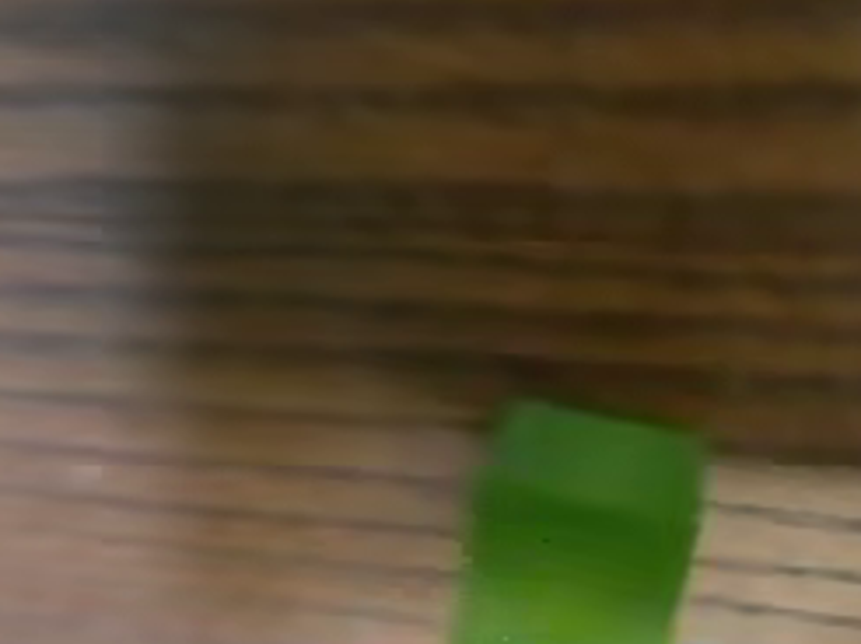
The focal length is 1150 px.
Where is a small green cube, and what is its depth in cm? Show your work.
Pixel: (582, 554)
Endpoints: (462, 527), (688, 573)
Size in pixels = sqrt((688 - 462)^2 + (573 - 527)^2) = 231 px
Physical size: about 2.6 cm
Depth = focal length * physical size / size in pixels = 1150 * 2.6 / 231 = 12.9 cm
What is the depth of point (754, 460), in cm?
15.0
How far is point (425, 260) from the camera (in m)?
0.146
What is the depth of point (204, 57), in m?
0.141
